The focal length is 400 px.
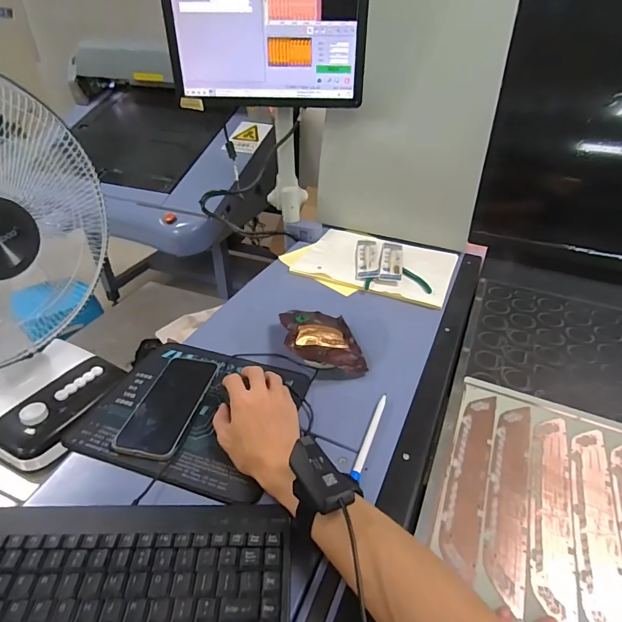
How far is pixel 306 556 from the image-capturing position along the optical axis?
0.372 meters

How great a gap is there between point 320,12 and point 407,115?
291 mm

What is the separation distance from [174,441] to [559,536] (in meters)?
0.424

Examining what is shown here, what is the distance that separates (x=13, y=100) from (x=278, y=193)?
1.688 feet

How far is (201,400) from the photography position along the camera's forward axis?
518mm

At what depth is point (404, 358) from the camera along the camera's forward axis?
1.980ft

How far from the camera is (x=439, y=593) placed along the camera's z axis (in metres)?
0.274

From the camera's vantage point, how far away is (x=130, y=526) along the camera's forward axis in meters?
0.368

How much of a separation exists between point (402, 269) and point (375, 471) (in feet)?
1.447

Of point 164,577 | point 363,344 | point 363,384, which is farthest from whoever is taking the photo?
point 363,344

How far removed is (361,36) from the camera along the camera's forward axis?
0.712m

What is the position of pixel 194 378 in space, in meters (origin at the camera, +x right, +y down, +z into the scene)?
(-0.159, 0.093, 0.542)

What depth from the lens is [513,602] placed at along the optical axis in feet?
1.140

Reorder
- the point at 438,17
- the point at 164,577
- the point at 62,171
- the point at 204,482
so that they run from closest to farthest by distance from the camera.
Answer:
1. the point at 164,577
2. the point at 204,482
3. the point at 62,171
4. the point at 438,17

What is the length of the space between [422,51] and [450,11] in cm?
7.9

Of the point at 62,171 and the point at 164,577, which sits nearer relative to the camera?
the point at 164,577

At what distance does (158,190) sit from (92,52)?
0.857 m

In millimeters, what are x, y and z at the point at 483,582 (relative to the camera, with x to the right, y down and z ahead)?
(157, 247, 360)

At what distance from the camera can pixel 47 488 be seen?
423 millimetres

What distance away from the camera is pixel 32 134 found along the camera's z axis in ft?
2.210

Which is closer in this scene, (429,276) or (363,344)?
(363,344)

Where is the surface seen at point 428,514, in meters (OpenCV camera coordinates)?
(0.122, 0.211, 0.411)

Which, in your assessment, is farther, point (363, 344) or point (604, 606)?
point (363, 344)
